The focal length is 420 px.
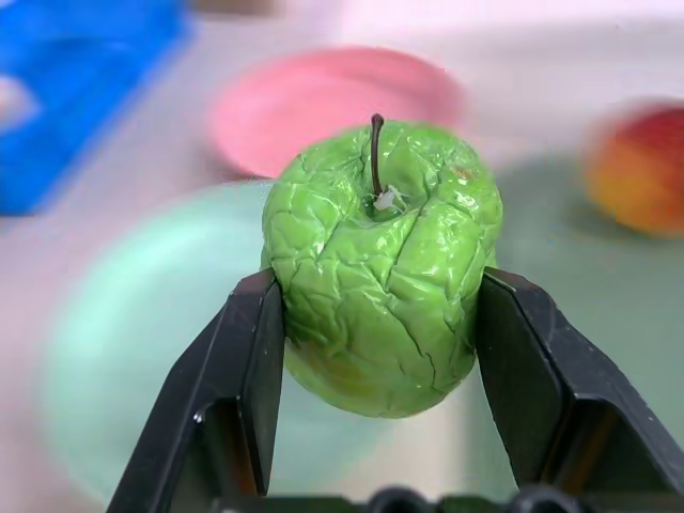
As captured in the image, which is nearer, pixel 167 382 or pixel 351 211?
pixel 167 382

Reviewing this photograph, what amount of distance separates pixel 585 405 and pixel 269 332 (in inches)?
2.13

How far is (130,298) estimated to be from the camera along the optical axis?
0.245 metres

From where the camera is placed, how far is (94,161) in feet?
1.219

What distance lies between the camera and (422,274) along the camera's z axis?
0.082m

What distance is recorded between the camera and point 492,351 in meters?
0.086

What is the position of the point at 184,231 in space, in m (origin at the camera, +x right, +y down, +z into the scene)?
(-0.100, -0.017, 0.269)

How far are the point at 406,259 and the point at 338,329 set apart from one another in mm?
20

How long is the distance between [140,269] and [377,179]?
20.5cm

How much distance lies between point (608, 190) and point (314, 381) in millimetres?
195

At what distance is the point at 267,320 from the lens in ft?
0.266

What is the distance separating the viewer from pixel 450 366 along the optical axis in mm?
91

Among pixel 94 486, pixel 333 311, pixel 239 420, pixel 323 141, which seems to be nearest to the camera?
pixel 239 420

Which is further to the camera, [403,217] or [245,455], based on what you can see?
[403,217]

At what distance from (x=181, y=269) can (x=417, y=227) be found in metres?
0.205

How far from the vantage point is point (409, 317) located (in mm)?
82

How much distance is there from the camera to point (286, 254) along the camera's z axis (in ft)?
0.298

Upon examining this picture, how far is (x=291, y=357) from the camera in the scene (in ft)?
0.332

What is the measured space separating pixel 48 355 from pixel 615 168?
0.996 feet

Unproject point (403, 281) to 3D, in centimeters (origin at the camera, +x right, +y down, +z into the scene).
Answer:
(1.2, 0.5, 8.2)

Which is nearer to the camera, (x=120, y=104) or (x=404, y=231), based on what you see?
(x=404, y=231)

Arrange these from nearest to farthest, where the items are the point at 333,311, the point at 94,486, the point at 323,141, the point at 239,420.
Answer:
1. the point at 239,420
2. the point at 333,311
3. the point at 323,141
4. the point at 94,486

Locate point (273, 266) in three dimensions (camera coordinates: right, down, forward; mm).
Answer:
(-15, 2, 95)
